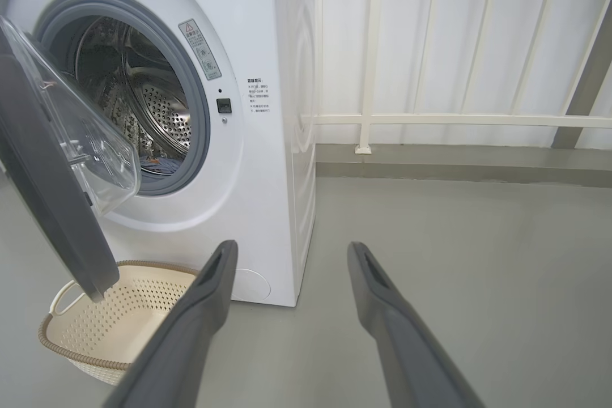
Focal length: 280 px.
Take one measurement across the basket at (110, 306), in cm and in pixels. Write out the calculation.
True size ≈ 21.8 cm
Opposite edges: (70, 361), (144, 261)
Apparent size = √((144 - 70)² + (361 - 261)²) = 124 px
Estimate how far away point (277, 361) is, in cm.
50.9
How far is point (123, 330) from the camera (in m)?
0.596
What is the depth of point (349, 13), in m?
0.956
